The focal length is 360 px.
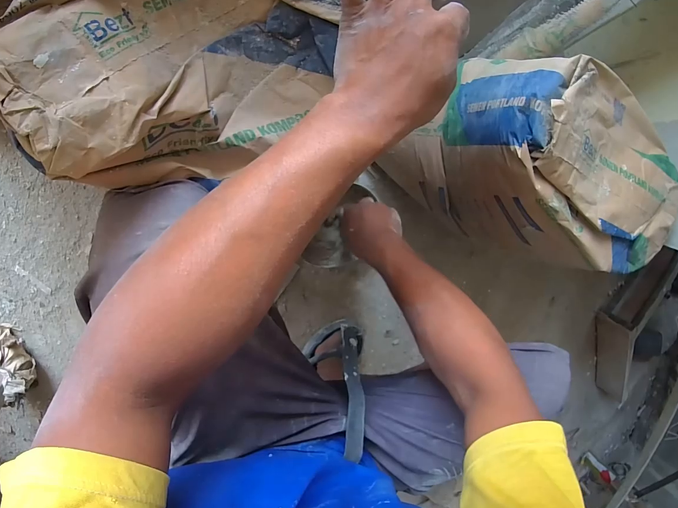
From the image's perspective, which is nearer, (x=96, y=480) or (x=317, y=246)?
(x=96, y=480)

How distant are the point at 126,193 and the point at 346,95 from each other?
0.556 ft

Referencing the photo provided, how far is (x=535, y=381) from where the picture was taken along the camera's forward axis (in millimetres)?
400

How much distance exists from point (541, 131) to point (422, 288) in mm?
210

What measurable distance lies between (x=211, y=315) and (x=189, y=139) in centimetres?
13.7

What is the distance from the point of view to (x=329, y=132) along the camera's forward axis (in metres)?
0.201

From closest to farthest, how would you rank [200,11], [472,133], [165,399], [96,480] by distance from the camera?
[96,480], [165,399], [200,11], [472,133]

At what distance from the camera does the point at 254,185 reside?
193 millimetres

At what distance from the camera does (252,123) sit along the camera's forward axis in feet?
0.835

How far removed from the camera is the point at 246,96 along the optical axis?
0.255 meters

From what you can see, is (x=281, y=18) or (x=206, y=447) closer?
(x=281, y=18)

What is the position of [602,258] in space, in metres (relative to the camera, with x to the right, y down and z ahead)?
(0.346, 0.000, 0.377)

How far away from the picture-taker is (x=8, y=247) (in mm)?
499

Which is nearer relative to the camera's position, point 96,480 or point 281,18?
point 96,480

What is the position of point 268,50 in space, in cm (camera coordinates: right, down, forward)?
(-5.0, -16.1, 24.7)

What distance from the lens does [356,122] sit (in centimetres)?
20.4

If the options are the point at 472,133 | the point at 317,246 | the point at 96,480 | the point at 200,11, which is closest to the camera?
the point at 96,480

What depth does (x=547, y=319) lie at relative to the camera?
99.6 centimetres

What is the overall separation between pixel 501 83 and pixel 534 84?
63 millimetres

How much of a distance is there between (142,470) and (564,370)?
1.660 feet

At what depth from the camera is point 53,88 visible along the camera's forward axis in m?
0.134

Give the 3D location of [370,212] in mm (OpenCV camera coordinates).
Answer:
(45, -59, 506)

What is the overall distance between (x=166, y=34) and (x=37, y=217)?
559 mm
